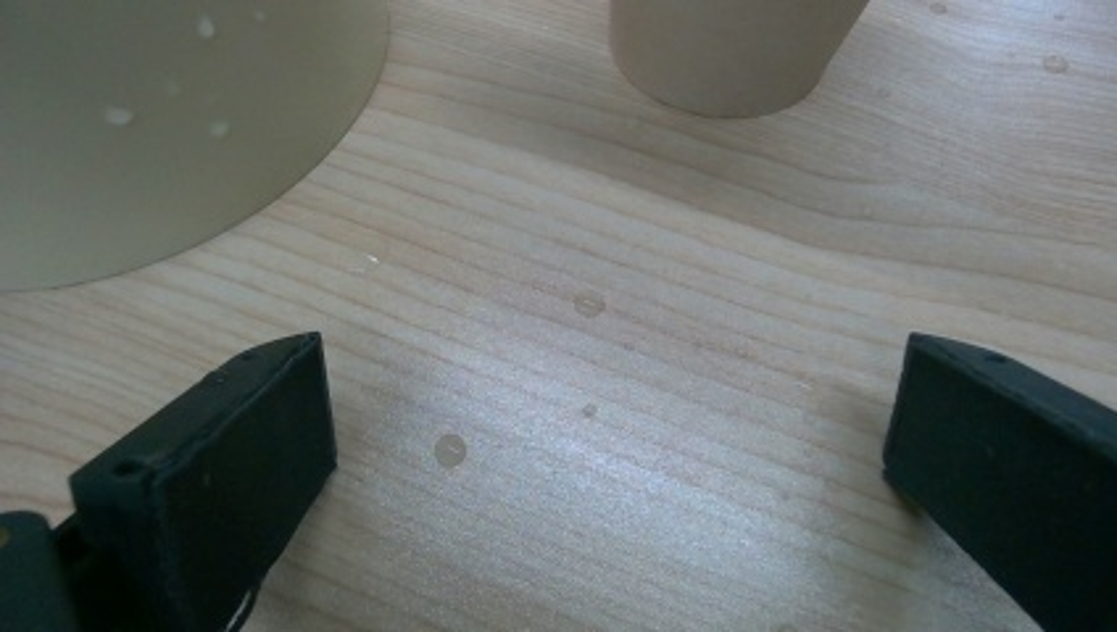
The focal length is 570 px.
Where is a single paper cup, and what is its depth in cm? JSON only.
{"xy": [731, 43], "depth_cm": 11.3}
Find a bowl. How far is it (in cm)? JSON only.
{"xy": [169, 119], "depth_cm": 9.4}
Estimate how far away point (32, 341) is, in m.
0.108
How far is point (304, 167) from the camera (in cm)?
12.3
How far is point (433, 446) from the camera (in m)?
0.099
